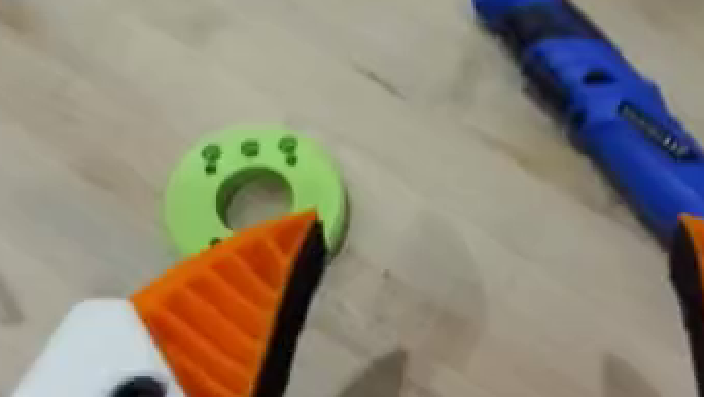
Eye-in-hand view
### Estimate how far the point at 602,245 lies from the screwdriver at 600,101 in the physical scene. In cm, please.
Just about 7.8cm.

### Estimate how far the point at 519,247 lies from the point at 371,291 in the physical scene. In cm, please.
Just about 8.2cm.

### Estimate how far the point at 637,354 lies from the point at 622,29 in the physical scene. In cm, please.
Just about 19.9cm.

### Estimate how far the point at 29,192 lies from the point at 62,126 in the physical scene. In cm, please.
Just about 3.9cm.

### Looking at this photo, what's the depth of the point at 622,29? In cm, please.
The point at 622,29 sits about 44.3cm away.

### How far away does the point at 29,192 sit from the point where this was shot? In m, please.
0.418m from the camera.

